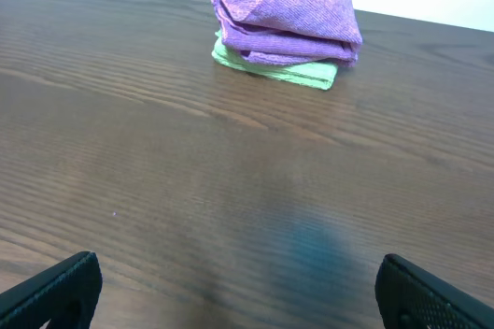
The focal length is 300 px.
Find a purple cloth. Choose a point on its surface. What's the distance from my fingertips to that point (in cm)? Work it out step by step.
Where the fingertips would meet: at (232, 268), depth ≈ 9.5 cm
Purple cloth: at (286, 28), depth ≈ 30.7 cm
Forward = object depth - fingertip depth = 30.7 - 9.5 = 21.2 cm
Right of the fingertips ≈ 5.2 cm
Down from the fingertips ≈ -16.8 cm
Straight-line distance = sqrt(forward^2 + right^2 + down^2) = sqrt(21.2^2 + 5.2^2 + (-16.8)^2) = 27.5 cm
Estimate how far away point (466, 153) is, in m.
0.310
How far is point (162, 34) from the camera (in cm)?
42.7
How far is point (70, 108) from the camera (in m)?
0.315
